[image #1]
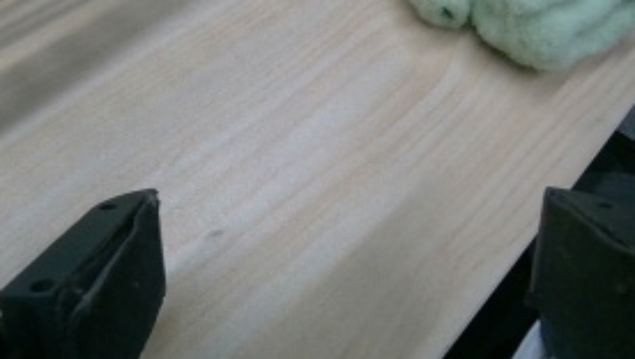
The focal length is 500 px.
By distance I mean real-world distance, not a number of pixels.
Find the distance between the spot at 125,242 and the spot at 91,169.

around 2.0 in

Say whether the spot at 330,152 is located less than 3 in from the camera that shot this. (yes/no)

no

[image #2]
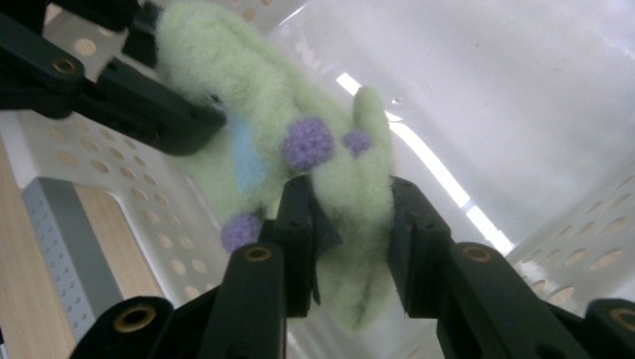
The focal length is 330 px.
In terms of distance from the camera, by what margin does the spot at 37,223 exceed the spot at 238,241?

around 0.8 in

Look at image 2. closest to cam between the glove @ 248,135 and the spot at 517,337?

the spot at 517,337

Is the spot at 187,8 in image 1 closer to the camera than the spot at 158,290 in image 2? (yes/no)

yes

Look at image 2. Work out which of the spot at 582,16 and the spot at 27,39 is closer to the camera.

the spot at 27,39

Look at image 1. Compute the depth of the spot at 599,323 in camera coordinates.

around 3.0 in

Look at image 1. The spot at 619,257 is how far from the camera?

around 2.8 in

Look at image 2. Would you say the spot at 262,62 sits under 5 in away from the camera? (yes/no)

yes

